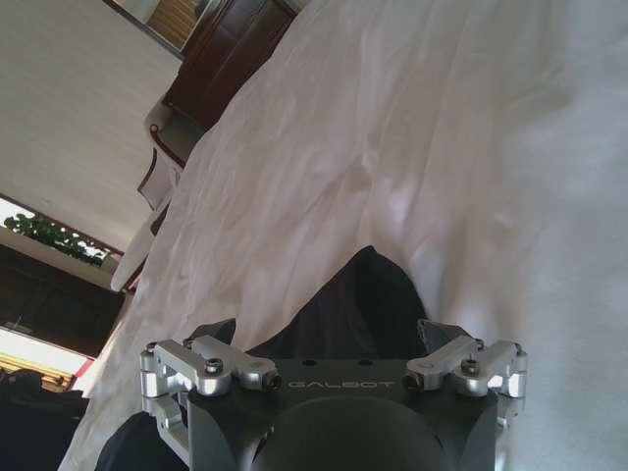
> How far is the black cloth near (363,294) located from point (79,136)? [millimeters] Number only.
4139
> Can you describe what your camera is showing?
My gripper is over a large pale sheet with black fabric on it, and dark wooden furniture and a bright opening show in the tilted background.
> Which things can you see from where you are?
I can see a gripper, black fabric, a pale sheet, dark wooden furniture, a wall and some green leaves outside.
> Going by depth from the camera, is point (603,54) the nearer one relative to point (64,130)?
Yes.
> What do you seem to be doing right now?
I seem to be handling a piece of black fabric on a pale sheet.
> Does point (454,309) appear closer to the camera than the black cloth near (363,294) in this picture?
Yes.
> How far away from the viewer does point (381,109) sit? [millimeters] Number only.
476
